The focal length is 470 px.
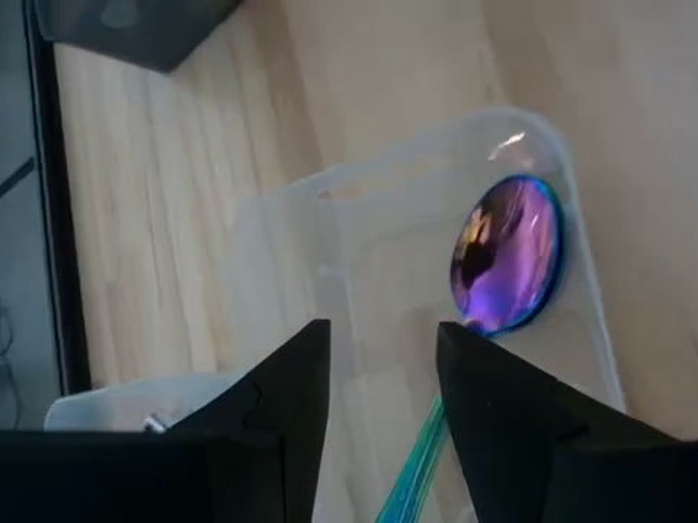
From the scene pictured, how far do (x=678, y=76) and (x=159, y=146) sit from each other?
1.093 ft

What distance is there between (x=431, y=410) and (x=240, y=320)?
0.138m

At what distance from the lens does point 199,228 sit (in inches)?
13.11

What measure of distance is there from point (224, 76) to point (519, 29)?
203 mm

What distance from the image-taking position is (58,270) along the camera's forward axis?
409 millimetres

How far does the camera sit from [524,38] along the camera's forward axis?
22.0 centimetres

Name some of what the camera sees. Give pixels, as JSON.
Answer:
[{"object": "clear tub", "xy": [319, 234]}]

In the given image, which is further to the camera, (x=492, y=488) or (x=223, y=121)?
(x=223, y=121)

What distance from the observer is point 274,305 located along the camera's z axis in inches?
11.39

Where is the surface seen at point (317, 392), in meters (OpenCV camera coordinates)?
(-0.005, 0.023, 0.081)

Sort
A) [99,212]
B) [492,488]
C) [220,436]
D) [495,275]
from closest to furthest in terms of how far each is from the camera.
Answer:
[220,436], [492,488], [495,275], [99,212]

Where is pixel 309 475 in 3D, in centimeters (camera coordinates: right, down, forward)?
(-0.7, 3.6, 7.9)

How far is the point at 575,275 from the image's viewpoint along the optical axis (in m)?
0.200

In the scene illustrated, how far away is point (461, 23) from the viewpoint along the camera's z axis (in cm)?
23.8

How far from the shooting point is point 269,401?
0.067 m

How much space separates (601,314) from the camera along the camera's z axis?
193 millimetres

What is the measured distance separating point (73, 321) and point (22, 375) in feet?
7.852

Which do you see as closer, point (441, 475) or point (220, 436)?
point (220, 436)
